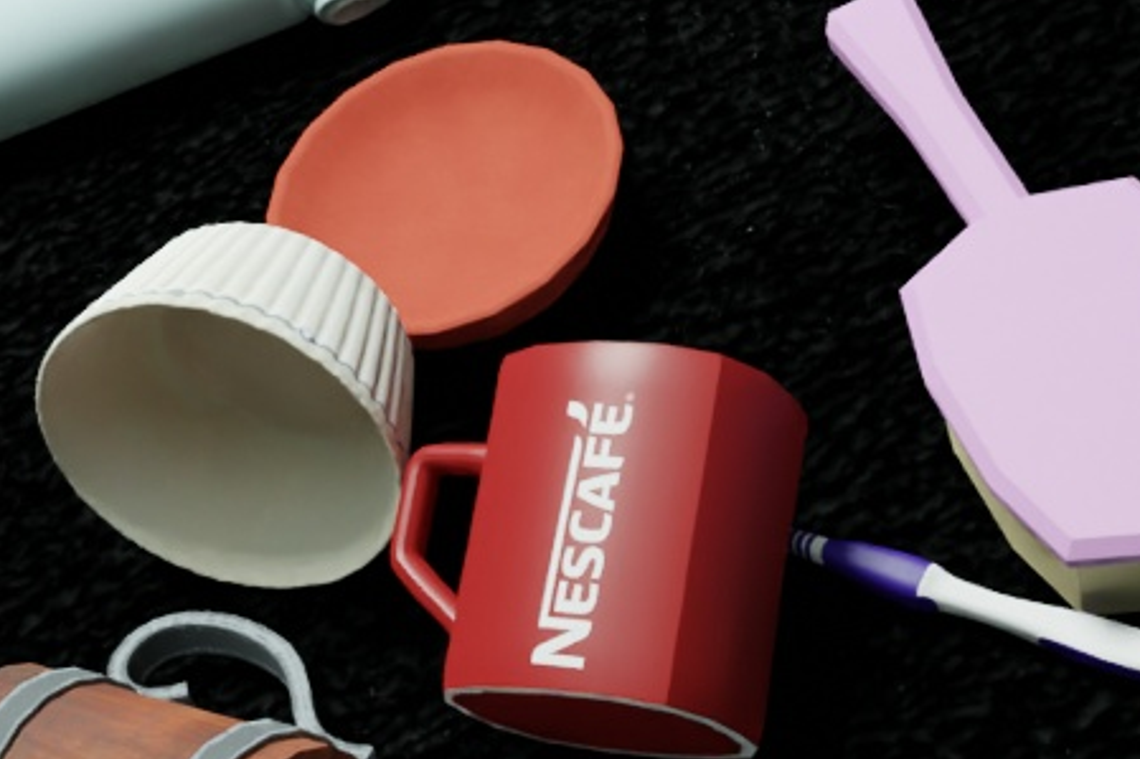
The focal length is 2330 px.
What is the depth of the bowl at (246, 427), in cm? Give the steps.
Opposite edges: (35, 405), (413, 405)
True size: about 11.6 cm
Apparent size = 413 - 35 = 378 px
Distance from the camera = focal length * true size / apparent size = 2330 * 11.6 / 378 = 71.5 cm
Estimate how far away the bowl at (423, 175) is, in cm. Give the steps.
Opposite edges: (589, 71), (393, 306)
True size: about 10.1 cm
Apparent size = sqrt((589 - 393)^2 + (306 - 71)^2) = 306 px
Distance from the camera = focal length * true size / apparent size = 2330 * 10.1 / 306 = 76.9 cm
